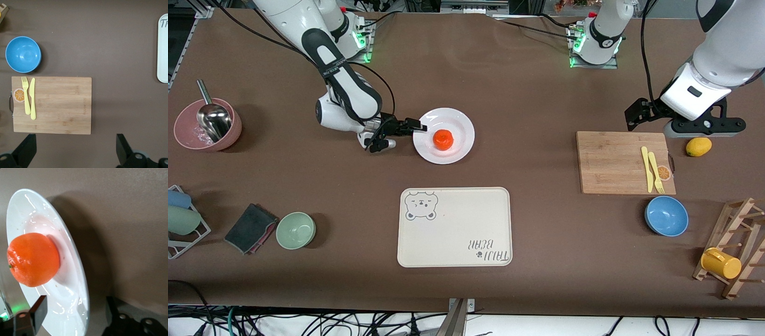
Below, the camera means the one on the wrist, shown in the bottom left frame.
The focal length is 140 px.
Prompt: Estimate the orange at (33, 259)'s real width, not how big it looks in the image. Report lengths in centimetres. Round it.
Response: 7 centimetres

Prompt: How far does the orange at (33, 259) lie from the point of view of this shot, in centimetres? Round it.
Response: 17 centimetres

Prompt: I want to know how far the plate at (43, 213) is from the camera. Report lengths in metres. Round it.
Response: 0.18 metres

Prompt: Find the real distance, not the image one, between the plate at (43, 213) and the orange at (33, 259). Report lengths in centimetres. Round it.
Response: 6 centimetres

